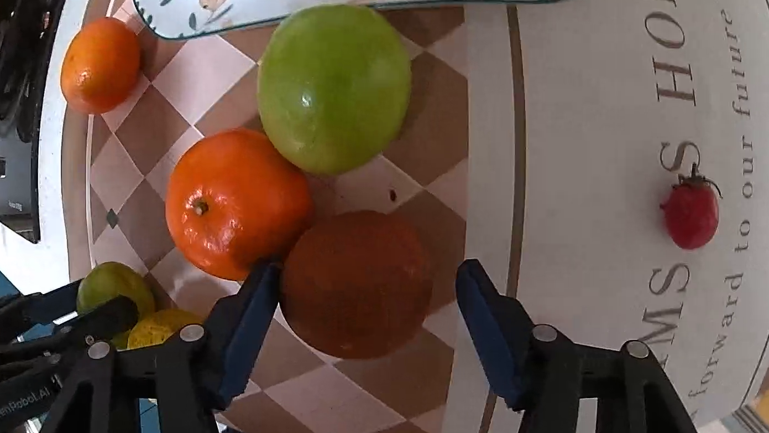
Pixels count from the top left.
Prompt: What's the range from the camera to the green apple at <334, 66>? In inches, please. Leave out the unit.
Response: 4.0

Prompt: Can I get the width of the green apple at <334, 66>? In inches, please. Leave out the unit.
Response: 2.1

